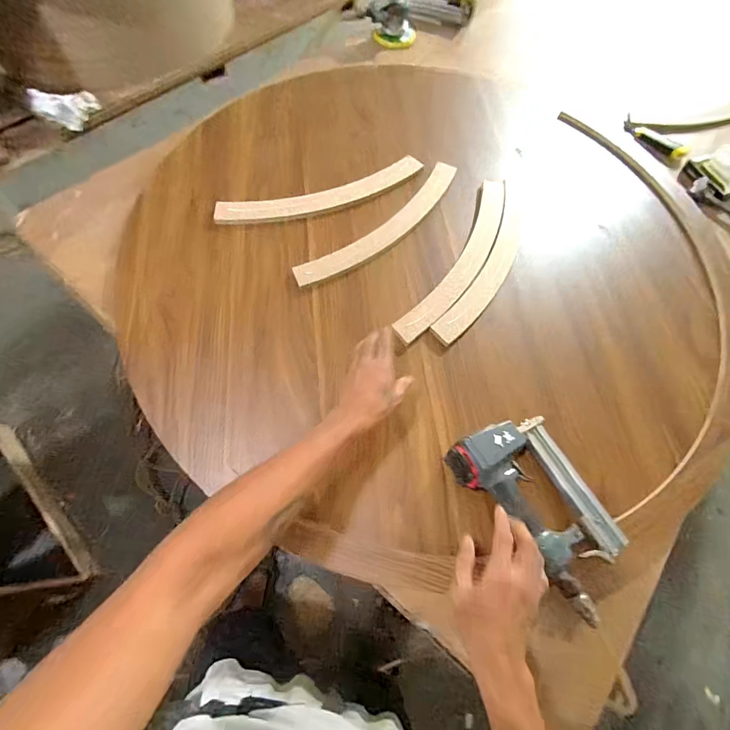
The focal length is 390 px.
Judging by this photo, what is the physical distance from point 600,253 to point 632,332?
19.4cm

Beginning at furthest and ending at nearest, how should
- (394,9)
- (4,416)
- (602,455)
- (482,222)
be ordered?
(4,416) > (394,9) > (482,222) > (602,455)

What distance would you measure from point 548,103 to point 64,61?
6.656ft

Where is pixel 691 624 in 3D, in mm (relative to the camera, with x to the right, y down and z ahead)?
(1300, 1032, 1556)

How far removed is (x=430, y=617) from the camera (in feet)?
1.74

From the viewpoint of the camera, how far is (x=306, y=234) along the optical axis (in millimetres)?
771

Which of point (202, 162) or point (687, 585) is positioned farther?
point (687, 585)

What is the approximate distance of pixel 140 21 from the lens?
5.746 ft

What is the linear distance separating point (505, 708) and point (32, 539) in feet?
5.25

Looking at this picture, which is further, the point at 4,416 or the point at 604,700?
the point at 4,416

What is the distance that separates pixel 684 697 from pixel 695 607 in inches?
17.05

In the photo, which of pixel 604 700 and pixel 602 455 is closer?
pixel 604 700

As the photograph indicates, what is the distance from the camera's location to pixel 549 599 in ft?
1.83

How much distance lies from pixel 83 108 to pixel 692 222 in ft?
7.44

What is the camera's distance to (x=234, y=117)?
0.90 metres

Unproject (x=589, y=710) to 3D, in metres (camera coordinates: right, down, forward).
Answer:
(0.281, 0.433, 0.491)

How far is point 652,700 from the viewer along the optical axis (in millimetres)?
1308

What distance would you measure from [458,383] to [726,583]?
1.66 meters

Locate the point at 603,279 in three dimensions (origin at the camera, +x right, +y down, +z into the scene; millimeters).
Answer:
(484, -174, 792)

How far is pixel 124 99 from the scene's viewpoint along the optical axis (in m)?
1.79

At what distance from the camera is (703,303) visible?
769 mm

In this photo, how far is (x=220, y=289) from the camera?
28.16 inches

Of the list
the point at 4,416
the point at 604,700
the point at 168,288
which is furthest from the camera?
the point at 4,416
